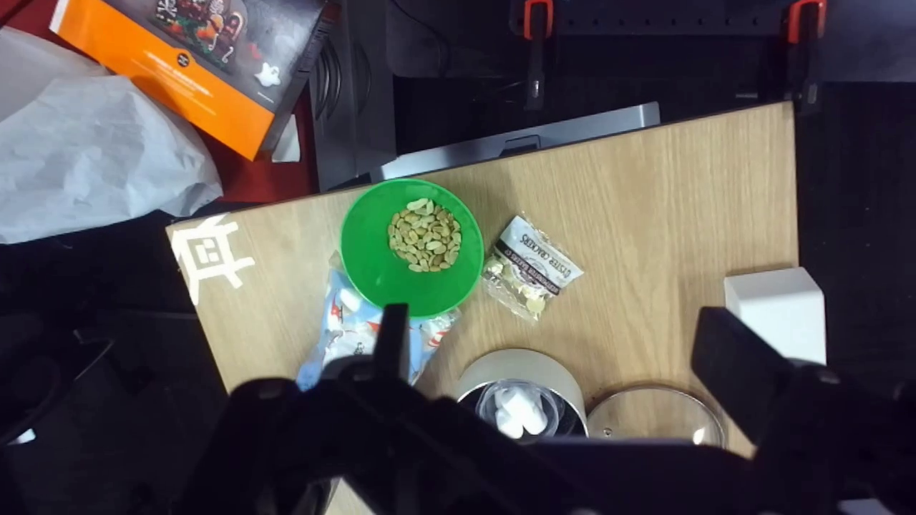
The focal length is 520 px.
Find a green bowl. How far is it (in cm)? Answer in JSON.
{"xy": [434, 292], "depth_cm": 60.1}
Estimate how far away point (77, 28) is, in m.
0.77
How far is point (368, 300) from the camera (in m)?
0.58
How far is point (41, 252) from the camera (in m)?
1.27
